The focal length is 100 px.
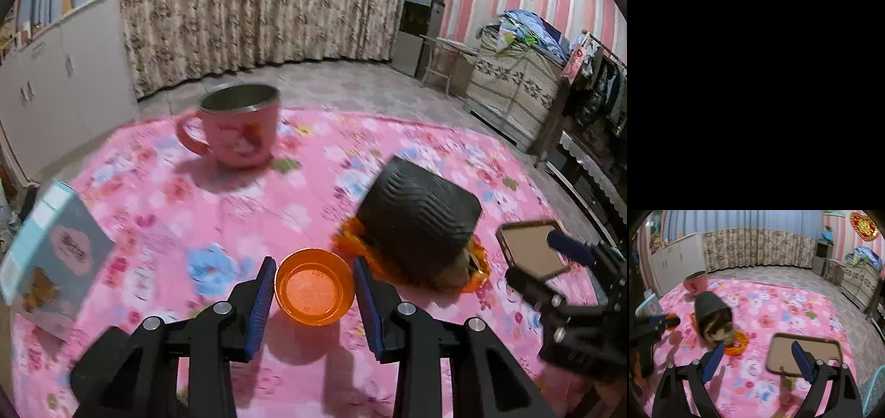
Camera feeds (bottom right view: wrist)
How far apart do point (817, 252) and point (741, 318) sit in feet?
9.49

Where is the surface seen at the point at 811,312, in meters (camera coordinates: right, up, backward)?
(0.140, 0.006, -0.226)

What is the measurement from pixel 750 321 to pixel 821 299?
0.824ft

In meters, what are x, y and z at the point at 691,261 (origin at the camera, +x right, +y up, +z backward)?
(-1.047, 0.854, -1.121)

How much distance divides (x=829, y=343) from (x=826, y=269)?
2576mm

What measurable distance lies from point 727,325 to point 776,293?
192 mm

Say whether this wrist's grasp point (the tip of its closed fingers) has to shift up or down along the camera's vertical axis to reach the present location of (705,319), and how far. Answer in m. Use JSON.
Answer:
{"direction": "up", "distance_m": 0.029}

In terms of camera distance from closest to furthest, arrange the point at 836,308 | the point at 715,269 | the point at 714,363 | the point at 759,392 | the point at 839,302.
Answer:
the point at 714,363
the point at 759,392
the point at 836,308
the point at 839,302
the point at 715,269

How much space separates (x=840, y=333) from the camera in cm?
17.5

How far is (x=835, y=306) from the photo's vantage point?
1081mm

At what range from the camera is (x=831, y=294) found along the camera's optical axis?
1.35 metres

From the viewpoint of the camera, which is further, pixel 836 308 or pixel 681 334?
pixel 836 308

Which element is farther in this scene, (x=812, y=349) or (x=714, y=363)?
(x=812, y=349)

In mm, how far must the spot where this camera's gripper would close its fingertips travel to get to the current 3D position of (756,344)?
41

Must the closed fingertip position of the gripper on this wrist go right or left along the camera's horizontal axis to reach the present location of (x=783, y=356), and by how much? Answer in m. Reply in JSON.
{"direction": "right", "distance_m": 0.041}

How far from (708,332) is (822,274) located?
281.0cm

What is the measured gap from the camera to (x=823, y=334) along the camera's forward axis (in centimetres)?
17.4

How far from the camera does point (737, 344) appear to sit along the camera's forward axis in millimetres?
165

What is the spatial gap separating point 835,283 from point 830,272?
0.999 ft

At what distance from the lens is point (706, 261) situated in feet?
5.40

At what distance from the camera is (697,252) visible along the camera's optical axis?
1088 millimetres

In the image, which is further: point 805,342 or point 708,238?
point 708,238

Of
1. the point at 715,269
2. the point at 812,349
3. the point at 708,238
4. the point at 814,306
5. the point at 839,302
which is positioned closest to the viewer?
the point at 812,349

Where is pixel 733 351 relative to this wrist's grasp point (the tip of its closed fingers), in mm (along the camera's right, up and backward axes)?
(-42, -25, -26)

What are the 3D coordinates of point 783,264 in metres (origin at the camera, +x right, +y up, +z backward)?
(0.700, 1.334, -2.316)

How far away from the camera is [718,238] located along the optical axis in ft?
4.70

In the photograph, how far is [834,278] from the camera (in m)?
1.73
